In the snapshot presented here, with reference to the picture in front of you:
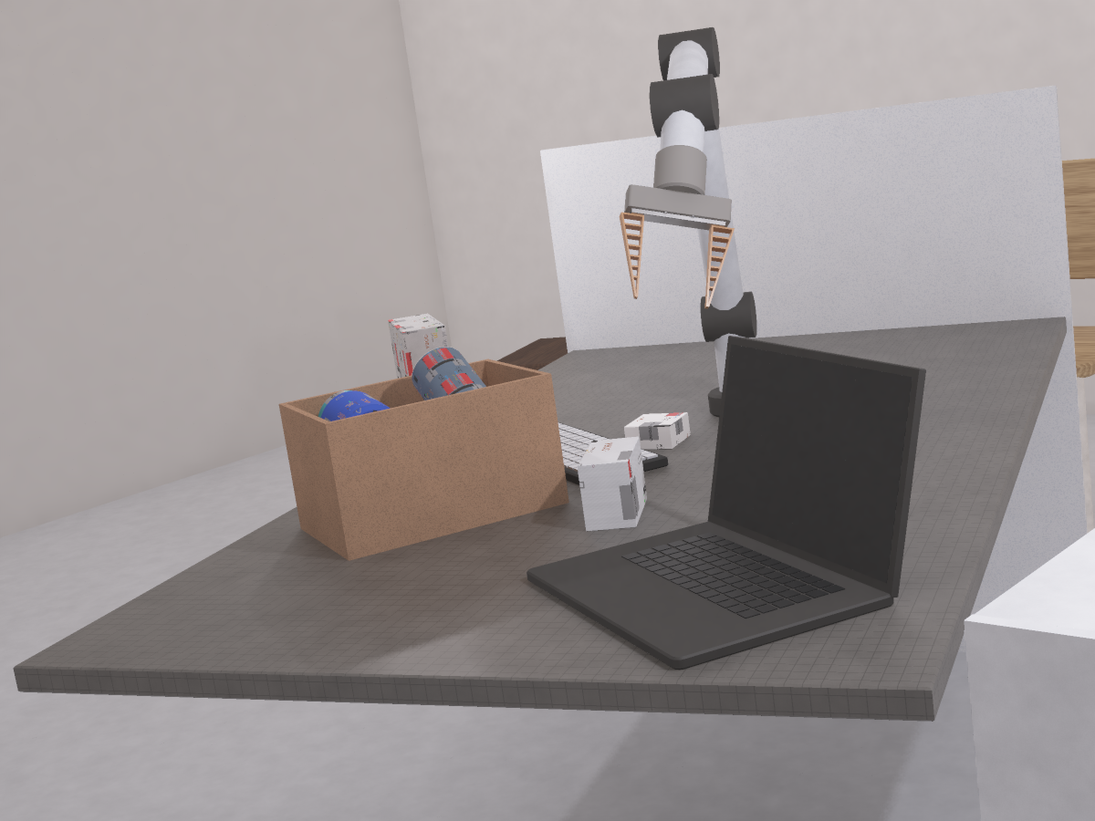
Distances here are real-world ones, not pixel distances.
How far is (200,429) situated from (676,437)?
3.647 m

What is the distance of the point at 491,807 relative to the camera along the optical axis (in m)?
2.569

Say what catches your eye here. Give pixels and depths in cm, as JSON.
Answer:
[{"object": "laptop", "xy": [770, 513], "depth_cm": 162.0}]

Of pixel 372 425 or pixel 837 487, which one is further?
pixel 372 425

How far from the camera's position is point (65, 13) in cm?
506.6

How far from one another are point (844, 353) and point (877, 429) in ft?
4.065

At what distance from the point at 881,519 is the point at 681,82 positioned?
676 millimetres

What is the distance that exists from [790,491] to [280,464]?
13.367 feet

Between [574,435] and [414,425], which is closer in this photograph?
[414,425]

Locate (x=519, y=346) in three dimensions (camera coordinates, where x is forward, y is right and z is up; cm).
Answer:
(615.0, -11.3, 26.1)

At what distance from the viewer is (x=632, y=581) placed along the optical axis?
5.136ft

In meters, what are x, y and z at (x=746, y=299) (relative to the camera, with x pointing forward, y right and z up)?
(2.270, 0.298, 0.166)

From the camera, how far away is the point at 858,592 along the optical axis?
1441mm

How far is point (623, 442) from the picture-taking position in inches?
73.75

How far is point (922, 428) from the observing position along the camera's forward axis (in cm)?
207.3

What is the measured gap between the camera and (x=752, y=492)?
1655mm

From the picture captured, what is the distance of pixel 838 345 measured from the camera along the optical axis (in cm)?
275.5

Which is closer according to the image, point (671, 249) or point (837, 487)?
point (837, 487)
